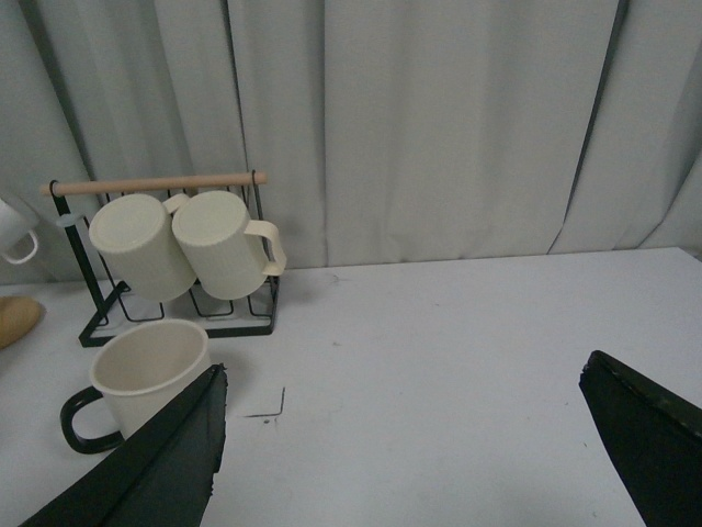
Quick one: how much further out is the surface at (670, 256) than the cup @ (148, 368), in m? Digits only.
0.250
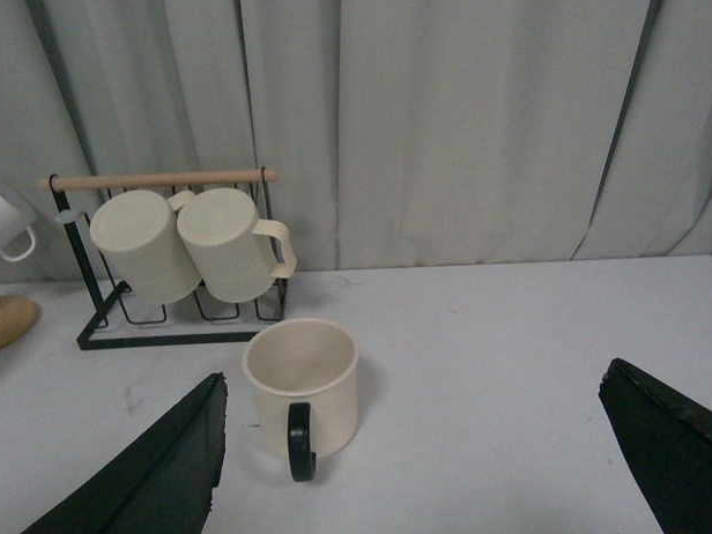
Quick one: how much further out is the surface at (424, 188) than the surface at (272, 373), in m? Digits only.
0.160
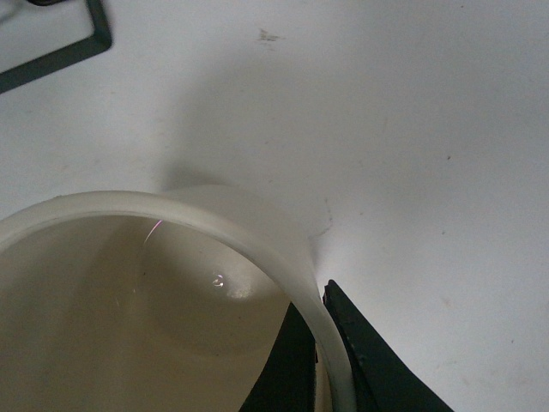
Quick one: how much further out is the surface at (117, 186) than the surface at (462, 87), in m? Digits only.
0.025
